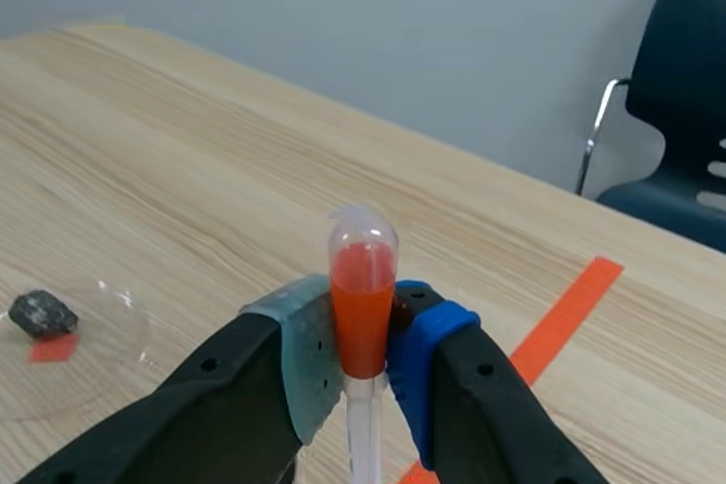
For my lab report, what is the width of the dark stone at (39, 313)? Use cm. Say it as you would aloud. three centimetres
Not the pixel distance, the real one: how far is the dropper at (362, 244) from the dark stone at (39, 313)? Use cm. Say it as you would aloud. twenty-seven centimetres
